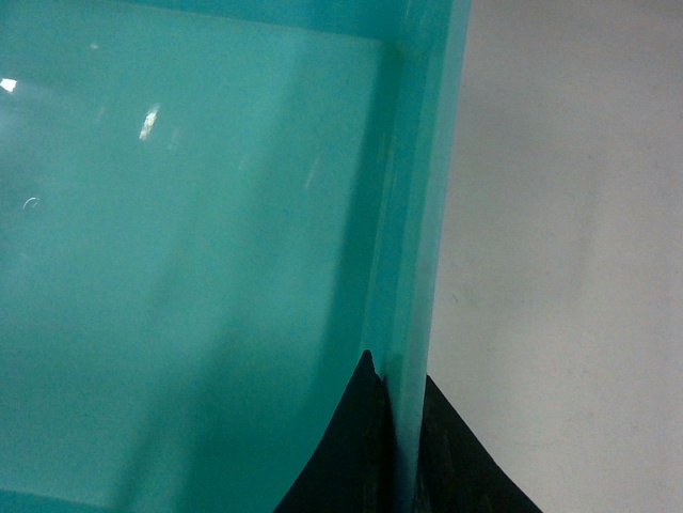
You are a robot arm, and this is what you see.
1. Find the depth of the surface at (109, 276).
I'd estimate 17.9 centimeters.
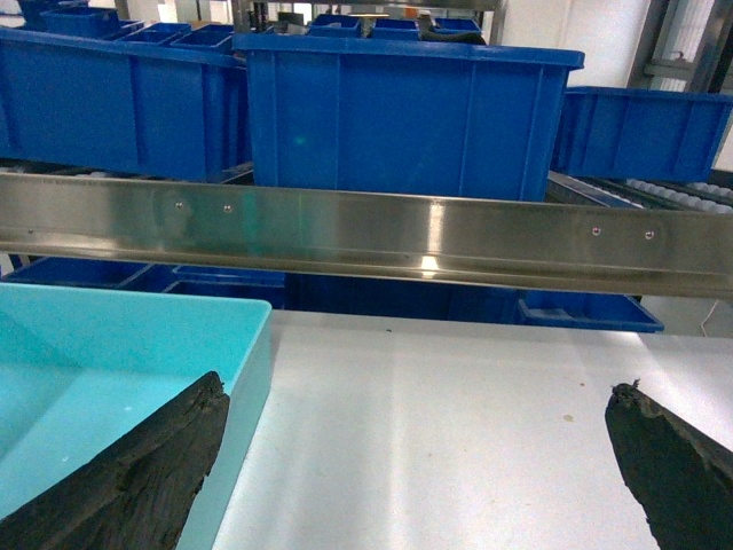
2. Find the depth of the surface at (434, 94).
I'd estimate 47.0 centimeters.
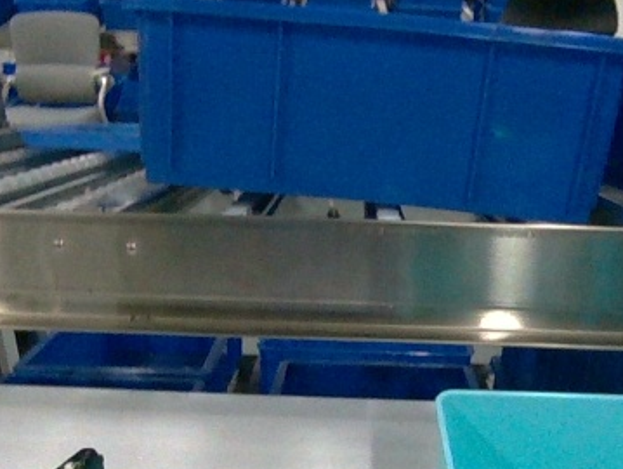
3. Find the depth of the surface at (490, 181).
I'd estimate 67.3 centimeters.
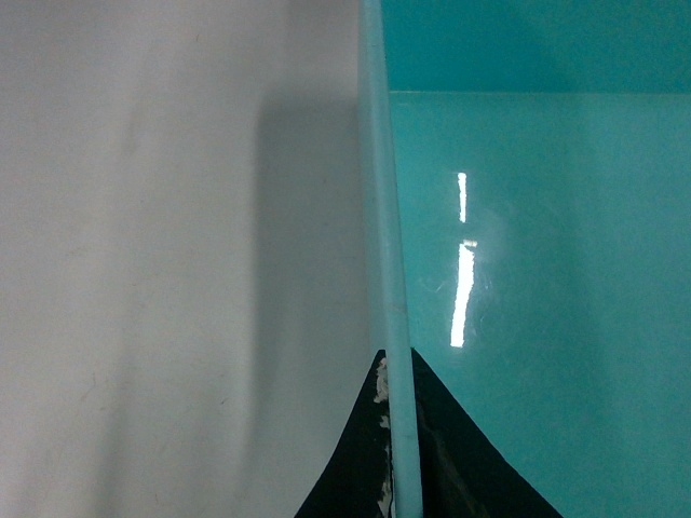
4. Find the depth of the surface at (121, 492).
I'd estimate 14.4 centimeters.
